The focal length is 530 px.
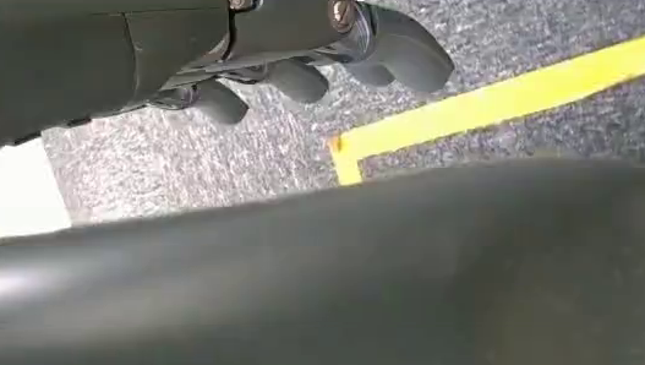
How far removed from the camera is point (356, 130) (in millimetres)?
790

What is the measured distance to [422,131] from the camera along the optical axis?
0.72 metres

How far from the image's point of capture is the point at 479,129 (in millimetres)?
668

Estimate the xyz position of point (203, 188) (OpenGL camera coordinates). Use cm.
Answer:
(-24.7, -1.2, -108.1)

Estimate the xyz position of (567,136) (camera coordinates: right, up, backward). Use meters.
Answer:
(0.273, 0.051, -0.602)

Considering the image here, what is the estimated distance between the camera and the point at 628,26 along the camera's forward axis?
0.54m

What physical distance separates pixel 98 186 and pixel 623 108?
4.099 feet

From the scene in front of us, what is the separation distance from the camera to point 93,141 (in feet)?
4.42

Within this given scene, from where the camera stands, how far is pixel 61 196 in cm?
157.6

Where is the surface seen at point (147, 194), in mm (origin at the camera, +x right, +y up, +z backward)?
(-420, -28, -1238)

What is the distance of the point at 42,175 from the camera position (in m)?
1.56

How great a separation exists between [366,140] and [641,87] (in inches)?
13.90

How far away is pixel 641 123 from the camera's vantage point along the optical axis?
0.55m

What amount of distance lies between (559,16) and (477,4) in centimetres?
9.5

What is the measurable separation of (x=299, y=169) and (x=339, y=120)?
0.13 meters

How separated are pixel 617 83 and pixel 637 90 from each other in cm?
1.9

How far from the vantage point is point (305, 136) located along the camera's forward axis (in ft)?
2.83

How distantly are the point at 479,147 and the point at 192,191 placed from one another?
64.9 centimetres
